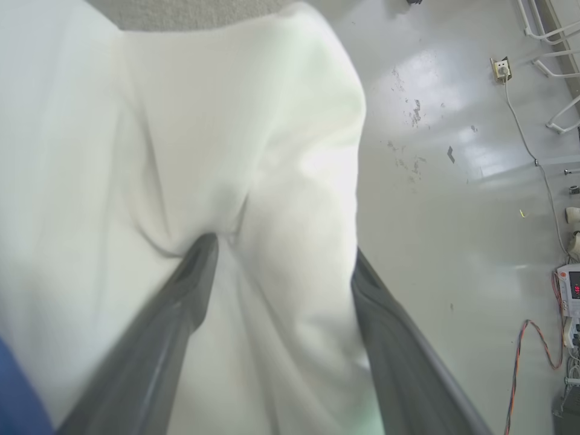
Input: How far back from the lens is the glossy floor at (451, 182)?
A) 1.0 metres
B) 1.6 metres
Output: A)
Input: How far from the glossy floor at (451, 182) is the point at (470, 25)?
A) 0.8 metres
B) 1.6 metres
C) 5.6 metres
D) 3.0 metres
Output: A)
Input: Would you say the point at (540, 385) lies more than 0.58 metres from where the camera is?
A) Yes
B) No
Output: A)
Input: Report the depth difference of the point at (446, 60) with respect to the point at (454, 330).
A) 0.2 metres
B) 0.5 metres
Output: A)
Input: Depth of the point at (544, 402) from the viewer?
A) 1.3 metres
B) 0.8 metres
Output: A)
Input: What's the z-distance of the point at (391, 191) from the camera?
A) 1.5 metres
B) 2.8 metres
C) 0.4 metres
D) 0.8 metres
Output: D)
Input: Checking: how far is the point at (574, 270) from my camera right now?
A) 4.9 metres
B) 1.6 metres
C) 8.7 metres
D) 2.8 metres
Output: B)
